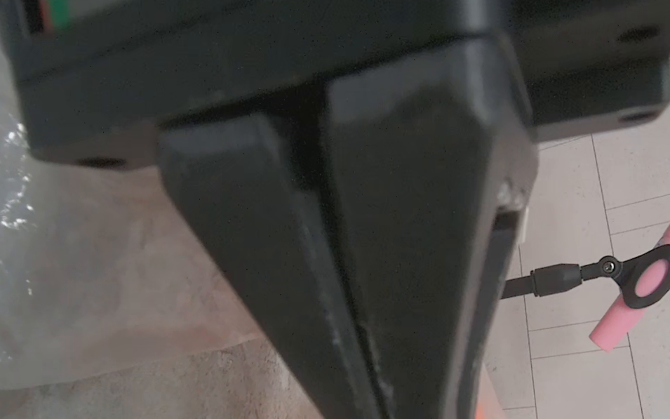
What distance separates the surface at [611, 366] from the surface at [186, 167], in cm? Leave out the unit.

60.2

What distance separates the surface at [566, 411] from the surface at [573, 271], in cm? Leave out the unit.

23.6

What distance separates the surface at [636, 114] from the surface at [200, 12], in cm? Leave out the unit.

7.5

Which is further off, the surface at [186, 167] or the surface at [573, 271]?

surface at [573, 271]

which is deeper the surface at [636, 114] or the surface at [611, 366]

surface at [611, 366]

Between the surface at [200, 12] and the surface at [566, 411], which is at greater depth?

surface at [566, 411]

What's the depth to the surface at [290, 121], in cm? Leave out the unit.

6.5

